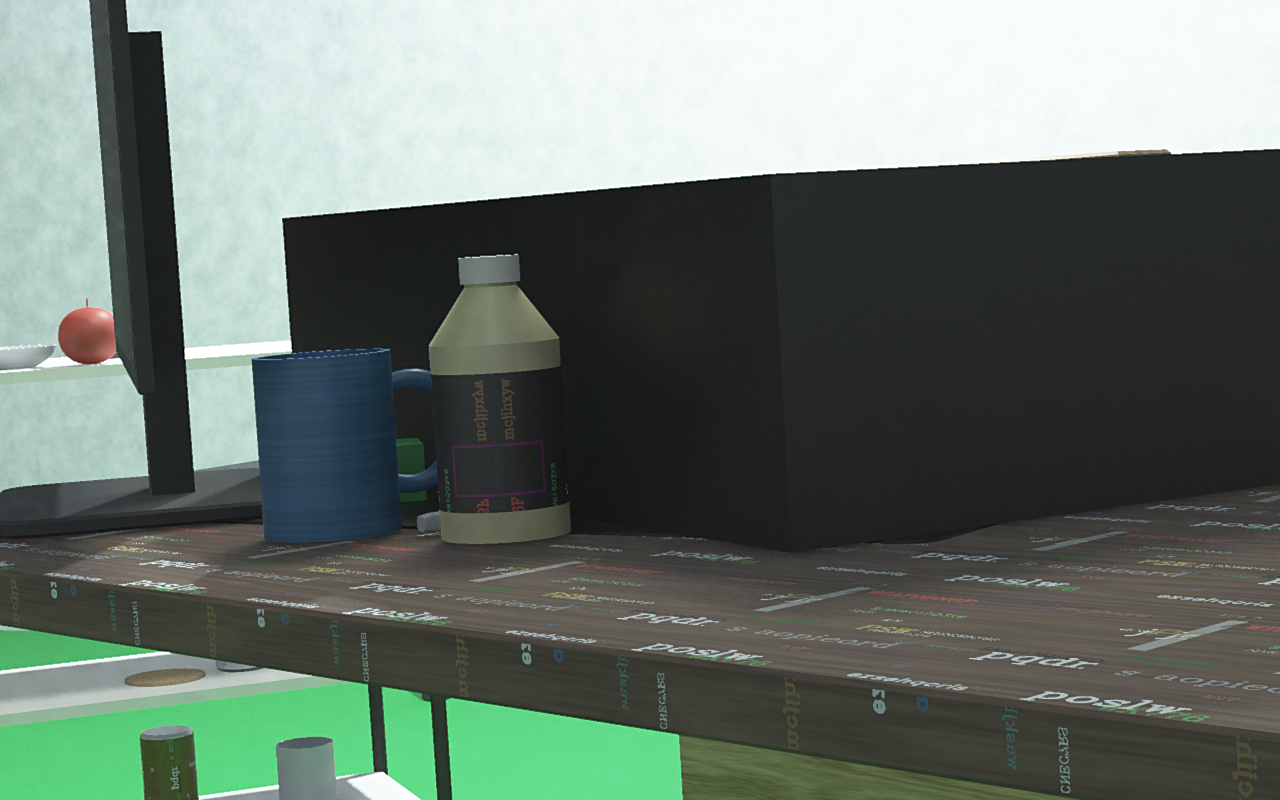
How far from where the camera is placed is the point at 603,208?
1.212m

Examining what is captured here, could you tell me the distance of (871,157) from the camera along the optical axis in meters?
5.047

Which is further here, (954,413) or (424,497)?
(424,497)

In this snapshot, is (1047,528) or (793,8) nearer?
(1047,528)

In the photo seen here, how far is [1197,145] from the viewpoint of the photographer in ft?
15.658

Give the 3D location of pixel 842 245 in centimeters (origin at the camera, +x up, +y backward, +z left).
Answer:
(7.0, -109.5, -9.2)

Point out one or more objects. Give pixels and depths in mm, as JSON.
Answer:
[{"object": "mug", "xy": [331, 444], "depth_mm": 1229}]

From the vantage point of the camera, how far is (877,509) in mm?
1109

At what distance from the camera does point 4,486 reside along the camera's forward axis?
6041 mm

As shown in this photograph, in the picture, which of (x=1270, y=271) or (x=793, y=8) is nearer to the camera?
(x=1270, y=271)

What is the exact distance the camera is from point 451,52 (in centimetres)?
542.4

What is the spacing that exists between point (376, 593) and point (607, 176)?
4.284 meters

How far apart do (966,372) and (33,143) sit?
5.089 meters

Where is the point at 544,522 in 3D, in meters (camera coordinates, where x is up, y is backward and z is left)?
(-0.060, -1.189, 0.047)

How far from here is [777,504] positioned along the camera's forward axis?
43.07 inches

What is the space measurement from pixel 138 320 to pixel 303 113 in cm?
450.5

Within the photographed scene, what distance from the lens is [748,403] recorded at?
1.108m

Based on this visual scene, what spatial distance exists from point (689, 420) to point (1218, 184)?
0.962 feet
